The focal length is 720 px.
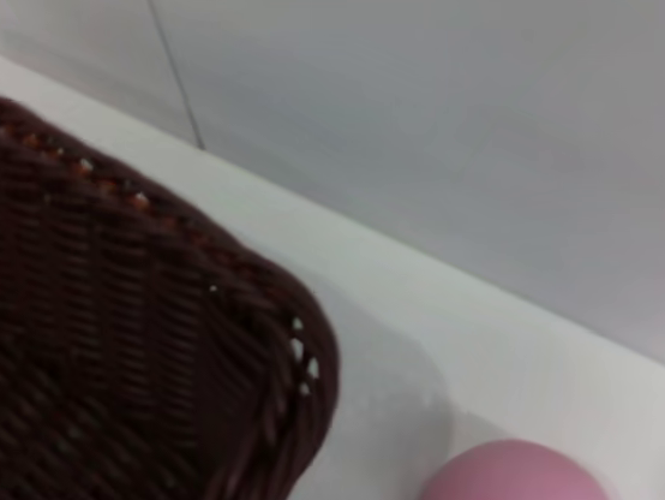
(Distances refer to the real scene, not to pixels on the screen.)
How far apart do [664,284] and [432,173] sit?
13.8cm

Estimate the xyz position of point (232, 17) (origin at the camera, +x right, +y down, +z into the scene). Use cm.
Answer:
(-5.6, -13.0, 40.8)

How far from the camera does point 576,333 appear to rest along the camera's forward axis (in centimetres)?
46.6

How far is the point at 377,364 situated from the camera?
1.531ft

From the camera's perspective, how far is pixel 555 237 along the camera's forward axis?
0.40 m

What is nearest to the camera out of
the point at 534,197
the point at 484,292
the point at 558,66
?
the point at 558,66

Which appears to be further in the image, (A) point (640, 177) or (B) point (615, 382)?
(B) point (615, 382)

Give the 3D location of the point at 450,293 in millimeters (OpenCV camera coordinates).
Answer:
(80, 30, 492)

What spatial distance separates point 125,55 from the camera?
0.52 metres

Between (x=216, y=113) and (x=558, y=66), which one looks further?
(x=216, y=113)

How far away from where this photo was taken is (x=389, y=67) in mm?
365

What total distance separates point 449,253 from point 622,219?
0.14 meters

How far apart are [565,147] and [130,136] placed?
1.231 ft

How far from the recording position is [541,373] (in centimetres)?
45.4

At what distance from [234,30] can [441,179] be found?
14.6cm

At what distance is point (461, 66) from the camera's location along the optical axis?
335mm

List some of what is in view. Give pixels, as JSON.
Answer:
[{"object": "pink fruit", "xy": [514, 489]}]

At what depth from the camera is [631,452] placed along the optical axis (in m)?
0.42
